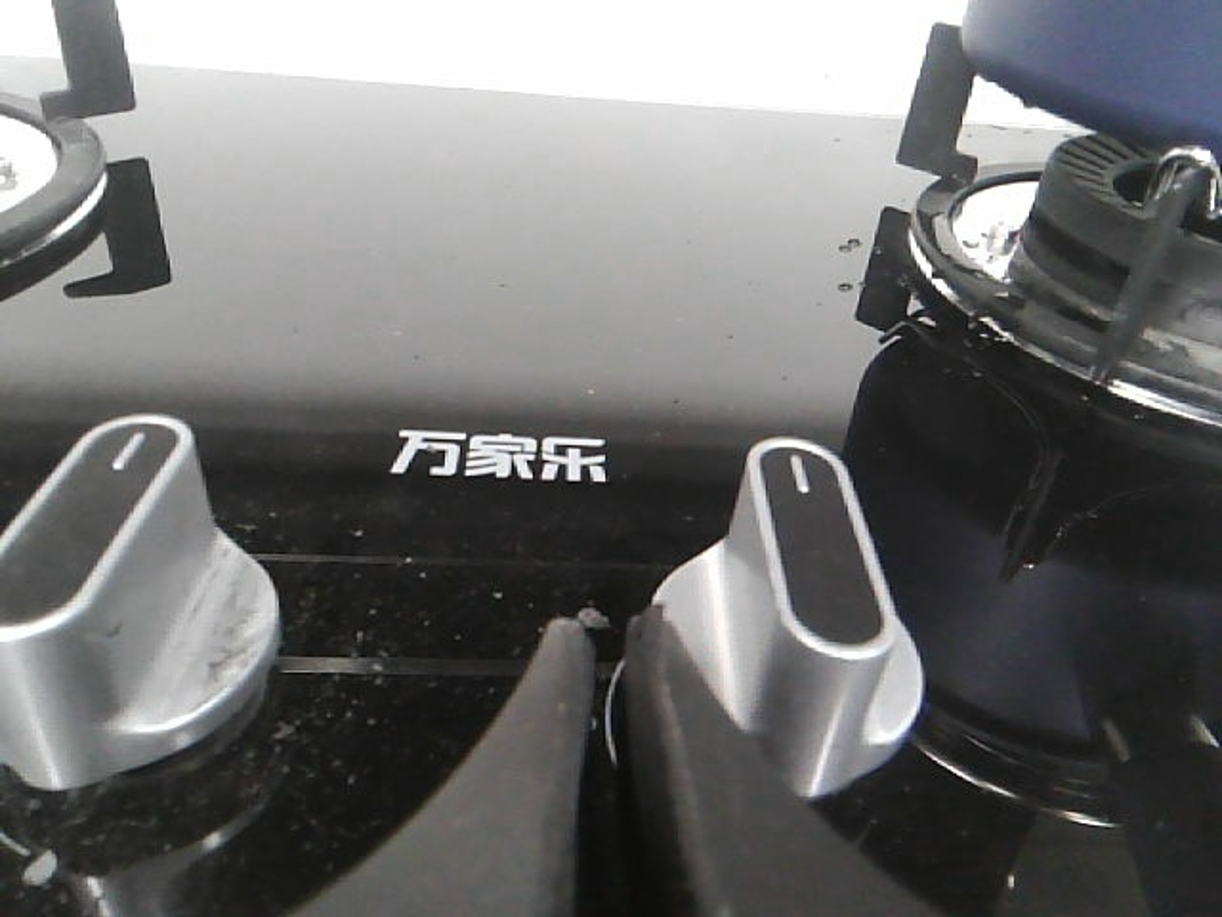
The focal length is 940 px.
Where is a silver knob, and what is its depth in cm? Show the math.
Location: (138, 619)
Endpoints: (139, 417), (139, 765)
Span in the image = 765 − 417 = 348 px
Actual span ≈ 5.2 cm
Distance from the camera = focal length × actual span / span in the image = 940 × 5.2 / 348 = 14.0 cm
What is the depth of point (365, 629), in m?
0.17
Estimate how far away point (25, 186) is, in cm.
30.8
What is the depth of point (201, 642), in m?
0.14
